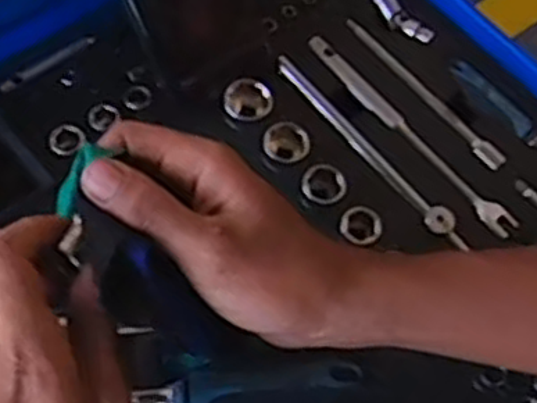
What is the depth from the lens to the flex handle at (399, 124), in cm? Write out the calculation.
Edges: (308, 41), (512, 233)
Actual size across the view ~ 18.5 cm
Size in the image = sqrt((512 - 308)**2 + (233 - 41)**2) = 280 px
Focal length ~ 860 px
Depth = focal length * actual size / size in the image = 860 * 18.5 / 280 = 56.8 cm
